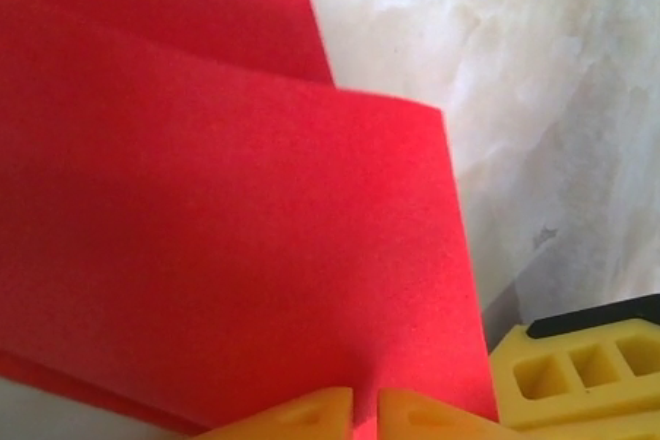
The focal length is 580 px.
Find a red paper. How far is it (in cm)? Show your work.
Pixel: (203, 243)
Endpoints: (135, 414), (230, 67)
Size in pixels = sqrt((230 - 135)**2 + (414 - 67)**2) = 360 px
True size ~ 4.5 cm
Distance = focal length * true size / size in pixels = 580 * 4.5 / 360 = 7.2 cm
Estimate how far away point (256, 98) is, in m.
0.07
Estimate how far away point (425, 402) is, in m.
0.08
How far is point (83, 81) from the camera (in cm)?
5.8
